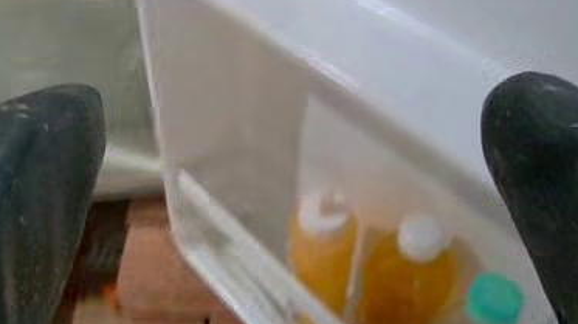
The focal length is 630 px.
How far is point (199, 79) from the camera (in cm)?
49.1
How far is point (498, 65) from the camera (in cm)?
31.4
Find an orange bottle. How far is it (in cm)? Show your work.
Pixel: (411, 267)
Endpoints: (364, 268), (442, 310)
Span in the image = √((442 - 364)² + (310 - 268)²) = 89 px
Actual span ≈ 5.9 cm
Depth = focal length · actual span / span in the image = 630 · 5.9 / 89 = 41.8 cm
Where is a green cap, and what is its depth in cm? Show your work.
Pixel: (495, 303)
Endpoints: (468, 292), (521, 309)
Span in the image = √((521 - 468)² + (309 - 292)²) = 56 px
Actual span ≈ 3.1 cm
Depth = focal length · actual span / span in the image = 630 · 3.1 / 56 = 34.9 cm
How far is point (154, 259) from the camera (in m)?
0.714
